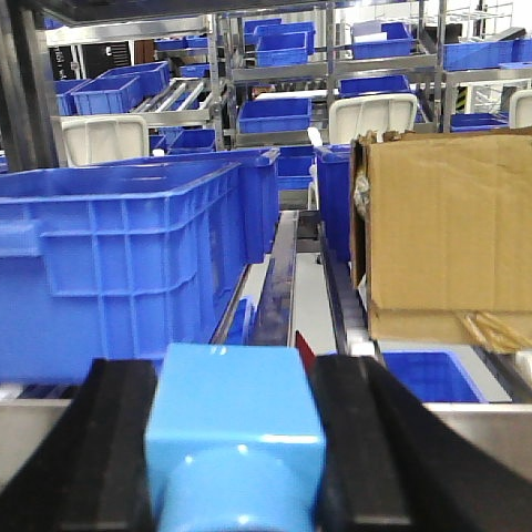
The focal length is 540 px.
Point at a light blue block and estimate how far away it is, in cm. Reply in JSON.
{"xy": [236, 421], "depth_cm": 9.1}
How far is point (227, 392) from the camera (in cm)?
9.8
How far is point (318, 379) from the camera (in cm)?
10.2
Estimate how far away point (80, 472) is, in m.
0.075
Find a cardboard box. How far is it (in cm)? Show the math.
Pixel: (474, 233)
Edge pixels: (467, 133), (467, 344)
Size in the image = 344 - 133 = 211 px
Physical size ~ 19.9 cm
Distance from the camera = focal length * physical size / size in the image = 540 * 19.9 / 211 = 50.9 cm
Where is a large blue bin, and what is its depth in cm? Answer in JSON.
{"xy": [43, 267], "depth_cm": 44.3}
